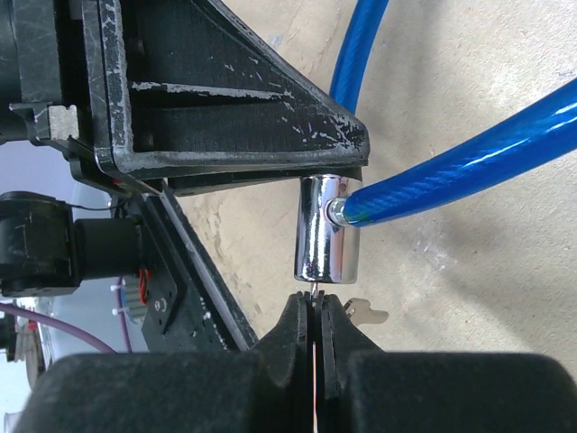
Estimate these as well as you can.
**Question:** Is pixel x=160, y=273 out past 20 cm from the camera?
**Answer:** yes

**Question:** Estimate how far from the lens the chrome lock cylinder at pixel x=327, y=230 is. (in centimeters) Round it. Digits only.
**Answer:** 14

**Question:** Checking: how far is the key at pixel x=315, y=290 from my camera right now, in centimeters? Round it. Digits only.
**Answer:** 14

**Question:** How far are the chrome lock cylinder at pixel x=327, y=230 and the key at pixel x=315, y=290 from each other, in centimeters? Round it. Digits only.
**Answer:** 2

**Question:** how far pixel x=160, y=273 from pixel x=163, y=146
(in centimeters) Round it. Digits only.
**Answer:** 29

